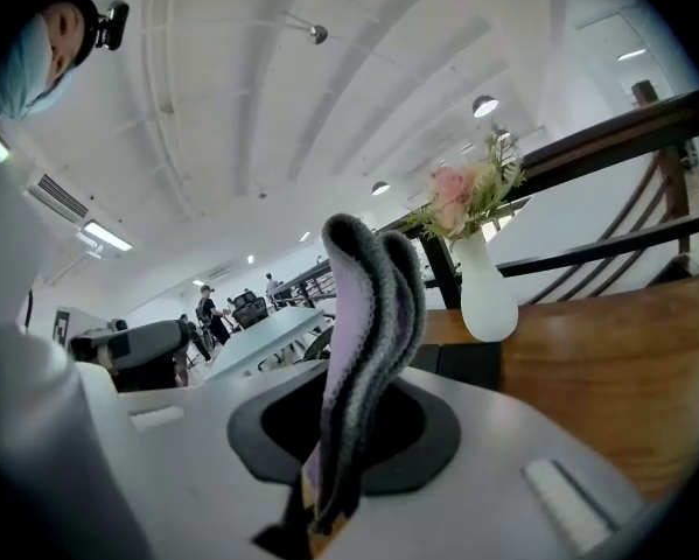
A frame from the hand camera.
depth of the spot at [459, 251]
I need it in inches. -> 10.7 in
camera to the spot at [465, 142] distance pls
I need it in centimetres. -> 415.1 cm
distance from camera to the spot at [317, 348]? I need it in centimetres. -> 104.4 cm
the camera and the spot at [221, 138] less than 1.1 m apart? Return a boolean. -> False
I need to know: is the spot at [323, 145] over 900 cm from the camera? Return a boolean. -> False
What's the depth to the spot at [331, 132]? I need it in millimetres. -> 3544 mm
